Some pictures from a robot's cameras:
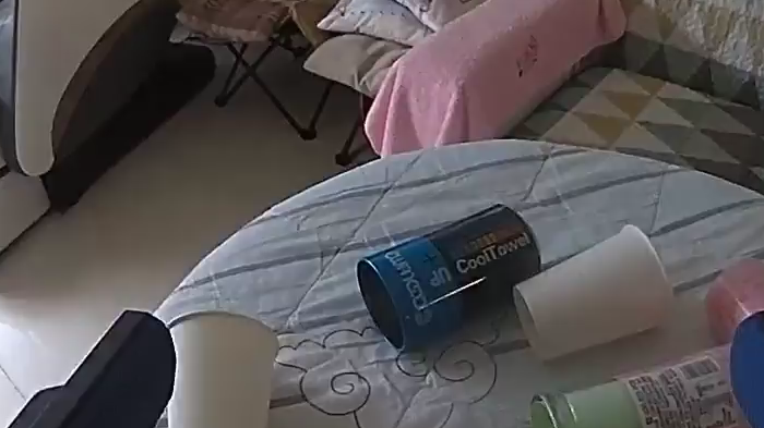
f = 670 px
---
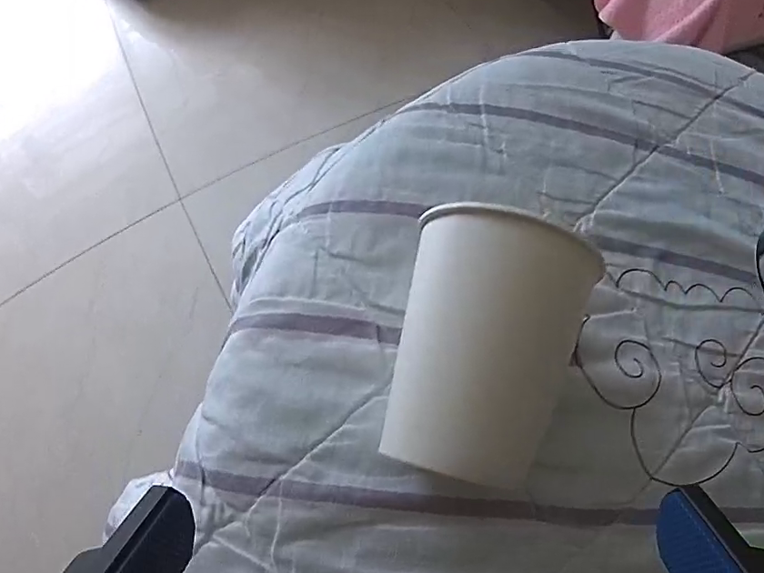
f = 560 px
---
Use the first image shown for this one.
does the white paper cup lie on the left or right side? left
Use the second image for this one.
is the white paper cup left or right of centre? right
